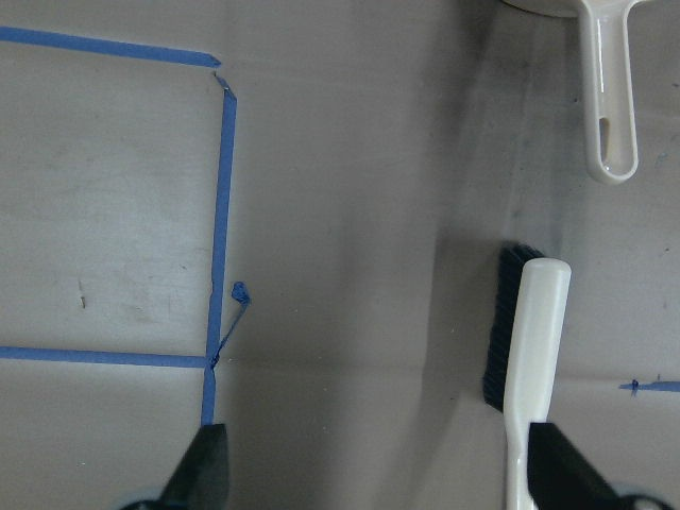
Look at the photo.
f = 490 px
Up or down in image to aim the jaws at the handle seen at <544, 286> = up
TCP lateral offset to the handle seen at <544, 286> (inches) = right 5.5
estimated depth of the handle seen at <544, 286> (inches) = 14.7
